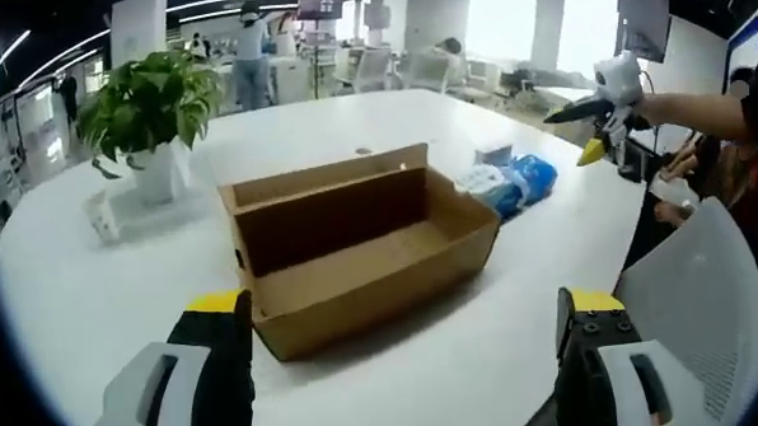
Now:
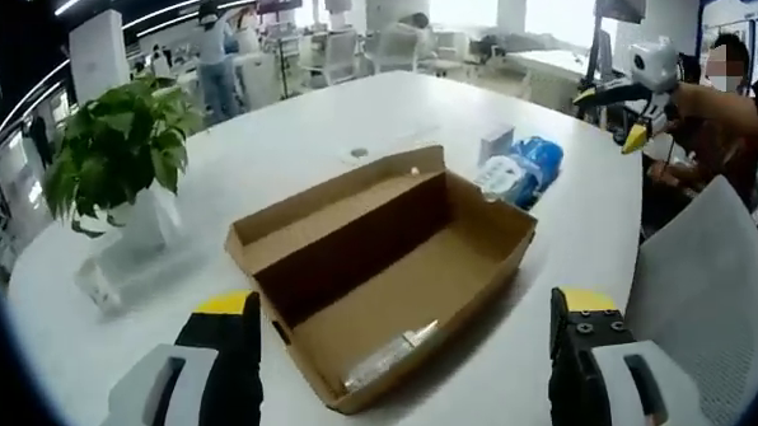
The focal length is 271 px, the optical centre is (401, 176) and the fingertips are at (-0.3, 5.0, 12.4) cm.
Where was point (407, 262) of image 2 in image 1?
[378, 241]
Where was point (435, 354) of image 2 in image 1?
[378, 320]
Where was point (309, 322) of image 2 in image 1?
[277, 273]
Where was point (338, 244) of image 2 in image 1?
[318, 211]
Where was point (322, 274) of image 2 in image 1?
[297, 232]
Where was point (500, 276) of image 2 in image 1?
[454, 264]
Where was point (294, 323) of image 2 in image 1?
[264, 272]
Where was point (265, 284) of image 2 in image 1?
[242, 225]
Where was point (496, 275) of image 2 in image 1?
[445, 251]
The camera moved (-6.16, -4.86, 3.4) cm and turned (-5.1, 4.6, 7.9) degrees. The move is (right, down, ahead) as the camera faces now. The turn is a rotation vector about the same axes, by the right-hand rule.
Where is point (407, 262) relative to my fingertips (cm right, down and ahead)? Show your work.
Match in image 1: (378, 241)
Lens distortion: small
With the camera's turn undone = (378, 241) rotated by (5.1, -4.6, -7.9) degrees = (364, 220)
Disparity in x = 364 - 407 = -43 px
Pixels from centre = 364 - 401 = -37 px
Depth = (focal length * move right - pixels from centre * move ahead) / disparity = (271 * (-6.16) - (-37) * 3.4) / (-43) = (-1669.36 - (-125.8)) / (-43) = -1543.56 / (-43) = 35.9 cm
Right of the camera ~ 0.9 cm
Down from the camera ~ 11.8 cm
Offset = (right, down, depth) - fingertips = (0.9, 11.8, 35.9) - (-0.3, 5.0, 12.4) = (1.2, 6.8, 23.5) cm
Between the fingers? no
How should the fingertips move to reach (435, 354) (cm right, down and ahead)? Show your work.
Match in image 1: (378, 320)
Lens distortion: too large to triangulate
Estimated depth ~ 24.1 cm
Right of the camera ~ 3.7 cm
Down from the camera ~ 18.9 cm
Offset = (right, down, depth) - fingertips = (3.7, 18.9, 24.1) - (-0.3, 5.0, 12.4) = (4.0, 13.9, 11.7) cm
Between the fingers? no
